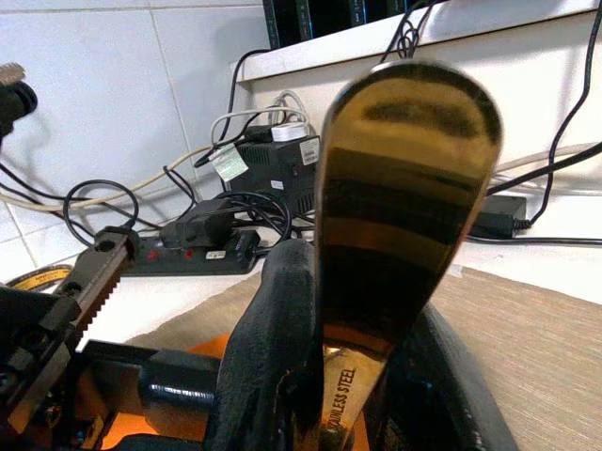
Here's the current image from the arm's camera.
1. Pixel (202,69) and pixel (22,325): which is further from the camera?
A) pixel (202,69)
B) pixel (22,325)
A
2. Depth of pixel (529,160) from the viewer?
A) 38.3 cm
B) 17.9 cm
C) 26.2 cm
A
3. Pixel (345,338) from pixel (22,325), distance?
A) 20.2 cm
B) 5.0 cm
C) 10.1 cm
C
